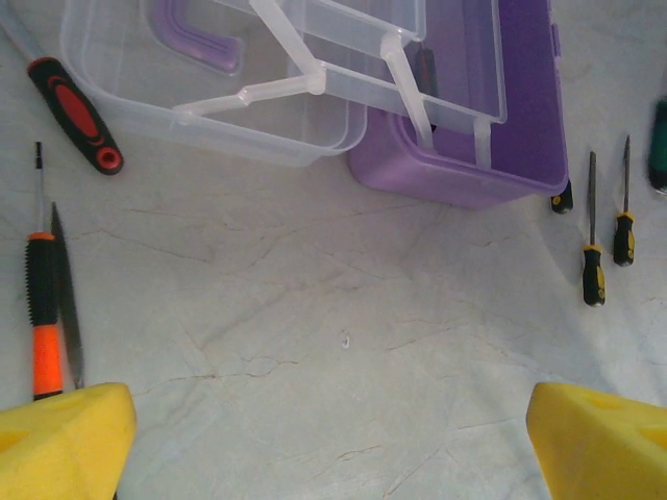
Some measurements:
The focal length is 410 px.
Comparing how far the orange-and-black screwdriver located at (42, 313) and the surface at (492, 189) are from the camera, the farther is the surface at (492, 189).
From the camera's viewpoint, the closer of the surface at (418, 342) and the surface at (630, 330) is the surface at (418, 342).
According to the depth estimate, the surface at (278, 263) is 0.265 m from the camera.
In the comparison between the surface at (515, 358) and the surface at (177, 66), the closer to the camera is the surface at (177, 66).
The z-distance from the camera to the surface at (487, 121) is 0.230 m.
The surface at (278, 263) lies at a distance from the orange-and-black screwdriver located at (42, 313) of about 0.129 m.
